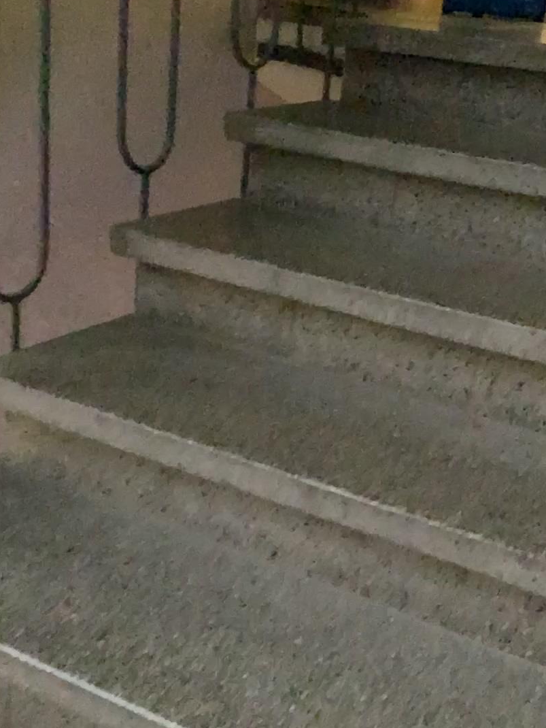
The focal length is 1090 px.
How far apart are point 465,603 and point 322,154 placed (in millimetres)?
903

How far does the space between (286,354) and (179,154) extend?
1187mm

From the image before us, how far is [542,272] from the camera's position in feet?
5.52

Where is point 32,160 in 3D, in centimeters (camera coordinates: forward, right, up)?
(217, -47, 40)

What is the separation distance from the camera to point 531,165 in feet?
5.77

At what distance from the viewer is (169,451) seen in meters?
1.44

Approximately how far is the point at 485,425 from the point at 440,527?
30 cm

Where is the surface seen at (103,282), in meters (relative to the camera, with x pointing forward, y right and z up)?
(2.55, -0.39, 0.19)

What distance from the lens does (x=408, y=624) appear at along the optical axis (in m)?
1.32

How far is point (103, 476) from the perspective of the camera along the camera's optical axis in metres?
1.56

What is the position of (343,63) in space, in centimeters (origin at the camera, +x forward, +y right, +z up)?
(218, 14, 59)

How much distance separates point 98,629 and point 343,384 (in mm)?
545

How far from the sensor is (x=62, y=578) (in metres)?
1.37

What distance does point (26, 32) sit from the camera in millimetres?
2081

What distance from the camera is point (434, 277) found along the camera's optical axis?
1.70 m

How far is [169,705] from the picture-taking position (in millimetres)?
1152
